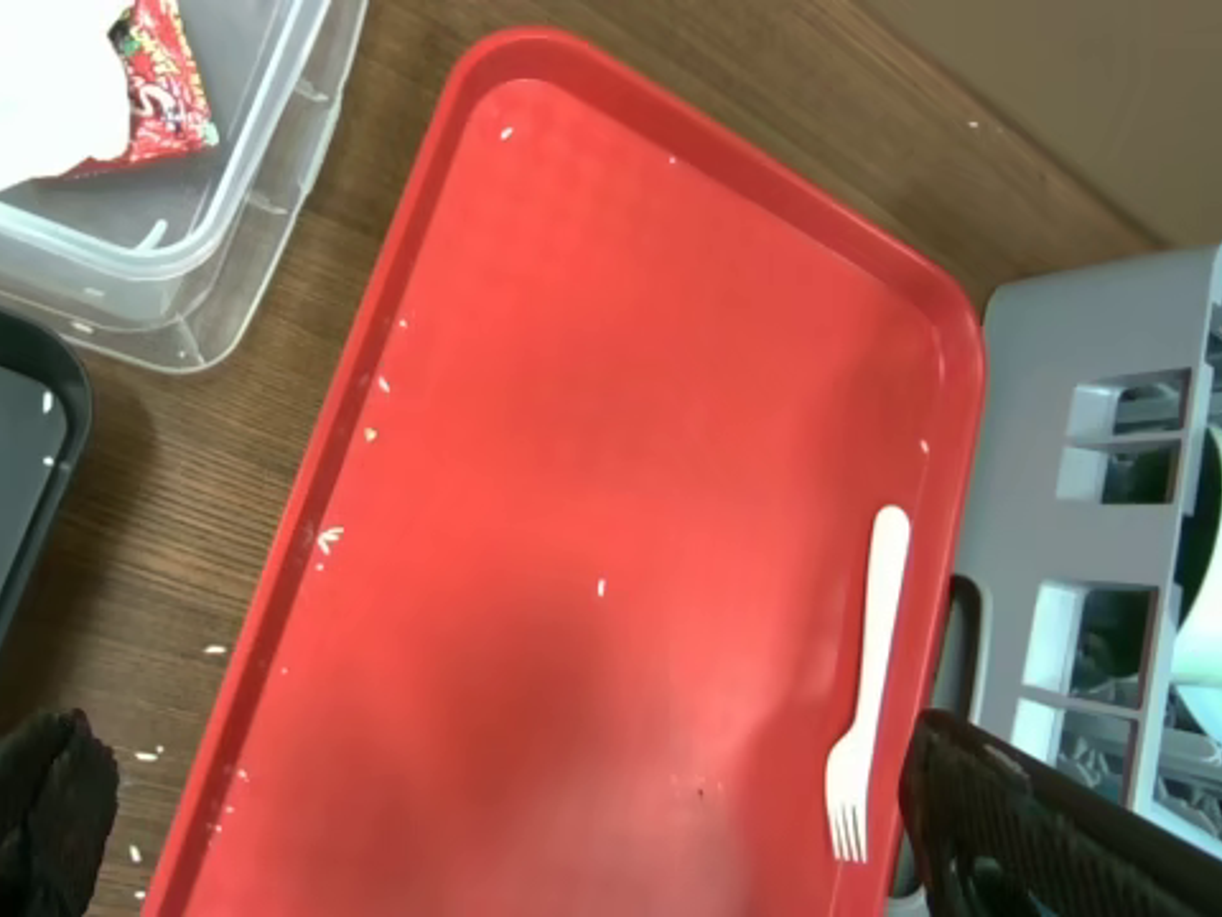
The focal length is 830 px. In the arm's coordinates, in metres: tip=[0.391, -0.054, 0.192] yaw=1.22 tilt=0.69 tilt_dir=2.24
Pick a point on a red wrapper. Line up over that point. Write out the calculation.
Red wrapper: pixel (159, 57)
Where the gripper would land: (270, 623)
Error right in the picture ~ -0.043 m
Error up in the picture ~ 0.177 m
Picture right, in the arm's axes = (cos(yaw), sin(yaw)) = (cos(1.22), sin(1.22)) = (0.344, 0.939)
Picture up, in the arm's axes = (-sin(yaw), cos(yaw)) = (-0.939, 0.344)
Move = error right * picture right + error up * picture up = -0.043 * (0.344, 0.939) + 0.177 * (-0.939, 0.344) = (-0.181, 0.021) m
New position = tip + move = (0.391, -0.054) + (-0.181, 0.021) = (0.210, -0.033) m
Length of the move = sqrt((-0.181)**2 + 0.021**2) = 0.182 m
Already lined up (within 0.02 m)? 0.182 >= 0.02, so no
